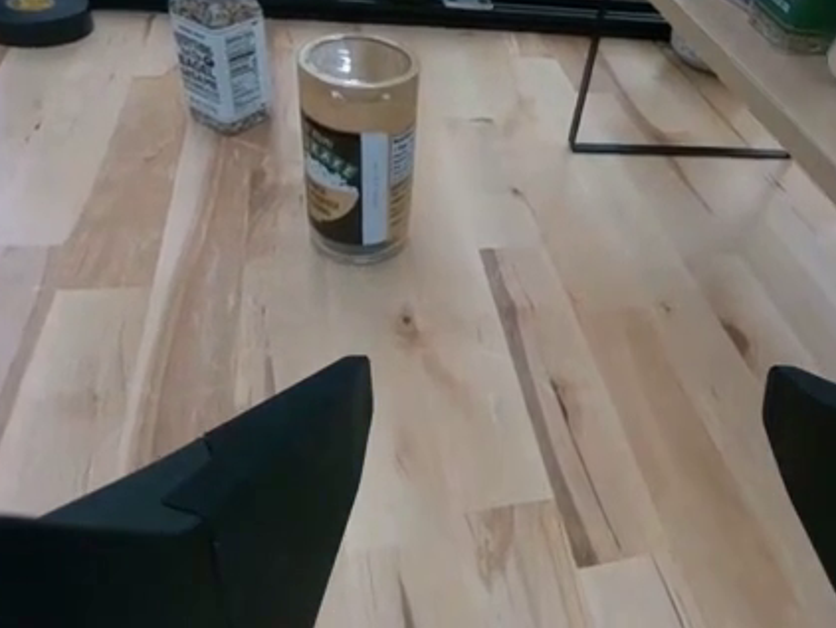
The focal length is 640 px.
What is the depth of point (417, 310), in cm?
35.1
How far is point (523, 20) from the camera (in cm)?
64.7
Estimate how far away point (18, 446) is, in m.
0.260
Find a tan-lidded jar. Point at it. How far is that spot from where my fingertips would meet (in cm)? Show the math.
Where the fingertips would meet: pixel (574, 388), depth ~ 10.9 cm
Tan-lidded jar: pixel (357, 68), depth ~ 32.3 cm
Forward = object depth - fingertip depth = 32.3 - 10.9 = 21.4 cm
Right of the fingertips ~ -8.8 cm
Down from the fingertips ~ -12.4 cm
Distance = sqrt(forward**2 + right**2 + down**2) = sqrt(21.4**2 + (-8.8)**2 + (-12.4)**2) = 26.3 cm
